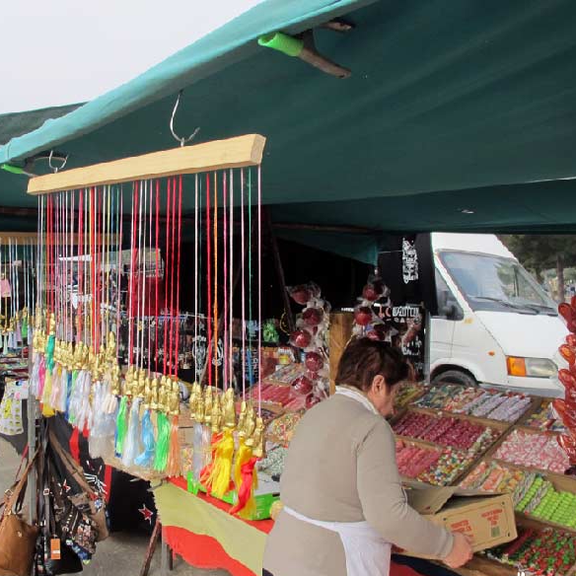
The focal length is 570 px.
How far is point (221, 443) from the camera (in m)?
1.42
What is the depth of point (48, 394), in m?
2.24
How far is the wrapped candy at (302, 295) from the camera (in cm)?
363.1
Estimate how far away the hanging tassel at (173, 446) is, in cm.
166.6
